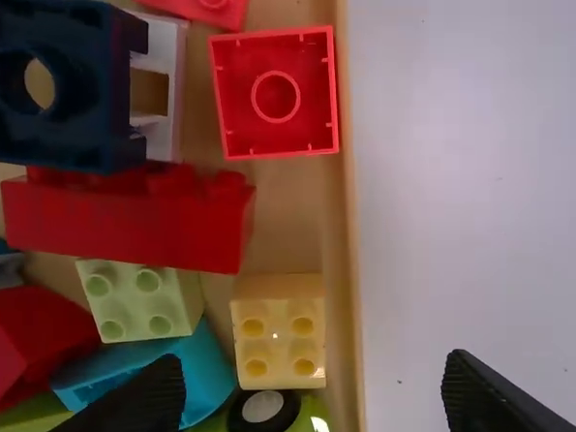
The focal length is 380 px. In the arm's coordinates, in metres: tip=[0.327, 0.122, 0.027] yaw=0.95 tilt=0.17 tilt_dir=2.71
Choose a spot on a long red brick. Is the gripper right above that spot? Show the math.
Long red brick: at (126, 218)
Where the gripper would land: (318, 309)
Gap right in the image ≈ -0.051 m
Gap up in the image ≈ 0.036 m
Image right, in the arm's axes = (cos(yaw), sin(yaw)) = (cos(0.95), sin(0.95)) = (0.582, 0.813)
Image up, in the arm's axes = (-sin(yaw), cos(yaw)) = (-0.813, 0.582)
Move = gap right * image right + gap up * image up = -0.051 * (0.582, 0.813) + 0.036 * (-0.813, 0.582) = (-0.059, -0.021) m
Target = tip + move = (0.327, 0.122) + (-0.059, -0.021) = (0.268, 0.101) m
Length of the move = sqrt((-0.059)^2 + (-0.021)^2) = 0.063 m
Lined up (within 0.02 m)? 0.063 >= 0.02, so no
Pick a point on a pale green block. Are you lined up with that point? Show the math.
Pale green block: at (140, 300)
Where the gripper would land: (318, 309)
Gap right in the image ≈ -0.058 m
Gap up in the image ≈ 0.004 m
Image right, in the arm's axes = (cos(yaw), sin(yaw)) = (cos(0.95), sin(0.95)) = (0.582, 0.813)
Image up, in the arm's axes = (-sin(yaw), cos(yaw)) = (-0.813, 0.582)
Move = gap right * image right + gap up * image up = -0.058 * (0.582, 0.813) + 0.004 * (-0.813, 0.582) = (-0.037, -0.045) m
Target = tip + move = (0.327, 0.122) + (-0.037, -0.045) = (0.290, 0.077) m
Length of the move = sqrt((-0.037)^2 + (-0.045)^2) = 0.058 m
Lined up (within 0.02 m)? 0.058 >= 0.02, so no
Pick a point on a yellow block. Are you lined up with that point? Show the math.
Yellow block: at (278, 334)
Where the gripper would land: (318, 309)
Gap right in the image ≈ -0.013 m
Gap up in the image ≈ -0.009 m
Image right, in the arm's axes = (cos(yaw), sin(yaw)) = (cos(0.95), sin(0.95)) = (0.582, 0.813)
Image up, in the arm's axes = (-sin(yaw), cos(yaw)) = (-0.813, 0.582)
Move = gap right * image right + gap up * image up = -0.013 * (0.582, 0.813) + (-0.009) * (-0.813, 0.582) = (0.000, -0.016) m
Target = tip + move = (0.327, 0.122) + (0.000, -0.016) = (0.327, 0.106) m
Length of the move = sqrt(0.000^2 + (-0.016)^2) = 0.016 m
Lined up (within 0.02 m)? 0.016 < 0.02, so yes
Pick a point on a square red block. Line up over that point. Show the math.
Square red block: at (276, 92)
Where the gripper would land: (318, 309)
Gap right in the image ≈ -0.010 m
Gap up in the image ≈ 0.068 m
Image right, in the arm's axes = (cos(yaw), sin(yaw)) = (cos(0.95), sin(0.95)) = (0.582, 0.813)
Image up, in the arm's axes = (-sin(yaw), cos(yaw)) = (-0.813, 0.582)
Move = gap right * image right + gap up * image up = -0.010 * (0.582, 0.813) + 0.068 * (-0.813, 0.582) = (-0.061, 0.031) m
Target = tip + move = (0.327, 0.122) + (-0.061, 0.031) = (0.266, 0.153) m
Length of the move = sqrt((-0.061)^2 + 0.031^2) = 0.068 m
Lined up before moving (within 0.02 m)? 0.068 >= 0.02, so no
